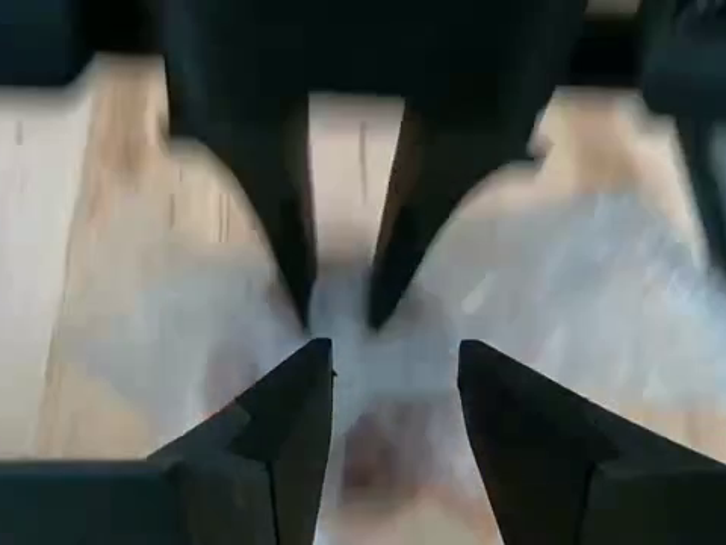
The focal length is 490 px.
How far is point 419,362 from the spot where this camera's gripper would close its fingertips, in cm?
15.5

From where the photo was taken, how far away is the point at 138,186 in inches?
12.24

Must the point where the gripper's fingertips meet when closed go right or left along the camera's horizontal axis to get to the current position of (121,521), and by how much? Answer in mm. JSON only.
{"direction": "left", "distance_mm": 26}

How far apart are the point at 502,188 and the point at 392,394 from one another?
0.451 feet

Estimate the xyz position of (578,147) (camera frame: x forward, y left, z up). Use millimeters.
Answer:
(300, -131, 76)

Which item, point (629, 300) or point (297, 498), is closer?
point (297, 498)

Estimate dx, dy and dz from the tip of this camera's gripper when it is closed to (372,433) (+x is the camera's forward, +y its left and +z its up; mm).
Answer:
(140, 4, -62)

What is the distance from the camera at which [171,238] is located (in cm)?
29.6

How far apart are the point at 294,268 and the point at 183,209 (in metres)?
0.173

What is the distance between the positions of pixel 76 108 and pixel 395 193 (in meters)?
0.292

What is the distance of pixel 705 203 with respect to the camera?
11.05 inches

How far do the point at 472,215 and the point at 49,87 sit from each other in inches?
8.87

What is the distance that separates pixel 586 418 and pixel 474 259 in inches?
8.39

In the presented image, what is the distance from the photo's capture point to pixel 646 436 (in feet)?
0.213

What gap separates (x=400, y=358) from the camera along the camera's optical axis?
262 mm

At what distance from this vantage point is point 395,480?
24.1cm

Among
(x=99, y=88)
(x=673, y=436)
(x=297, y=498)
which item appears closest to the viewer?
(x=297, y=498)

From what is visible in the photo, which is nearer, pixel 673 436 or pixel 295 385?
pixel 295 385

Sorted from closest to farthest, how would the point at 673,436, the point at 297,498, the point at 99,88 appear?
the point at 297,498, the point at 673,436, the point at 99,88

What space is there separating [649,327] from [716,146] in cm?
12.5

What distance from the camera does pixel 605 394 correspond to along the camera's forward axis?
249mm

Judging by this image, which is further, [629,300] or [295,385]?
[629,300]

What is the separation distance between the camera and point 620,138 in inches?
11.80

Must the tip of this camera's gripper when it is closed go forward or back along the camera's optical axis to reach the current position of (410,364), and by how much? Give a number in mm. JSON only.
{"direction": "forward", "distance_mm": 151}

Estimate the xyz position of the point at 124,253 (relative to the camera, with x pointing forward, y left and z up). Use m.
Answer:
(0.295, 0.145, 0.011)

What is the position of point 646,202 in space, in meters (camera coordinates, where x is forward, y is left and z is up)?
(0.284, -0.164, 0.041)

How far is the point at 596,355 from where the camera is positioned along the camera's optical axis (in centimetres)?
25.5
